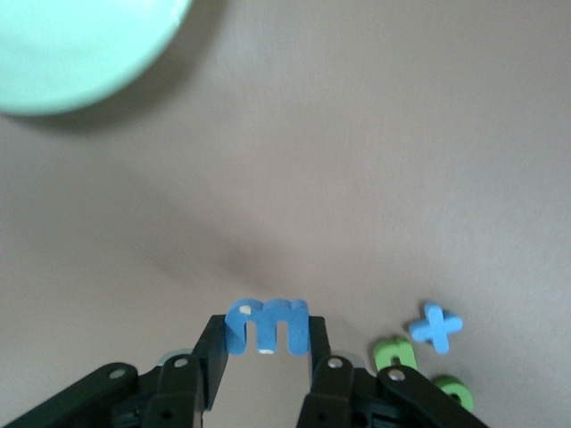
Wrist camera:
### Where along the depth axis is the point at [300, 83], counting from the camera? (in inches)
7.6 inches

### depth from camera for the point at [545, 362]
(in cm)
20.9 centimeters

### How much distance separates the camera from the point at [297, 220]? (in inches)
8.1 inches

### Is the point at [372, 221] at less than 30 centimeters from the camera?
yes

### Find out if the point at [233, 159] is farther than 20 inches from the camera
no

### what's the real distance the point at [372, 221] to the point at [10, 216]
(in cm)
22.4 centimeters

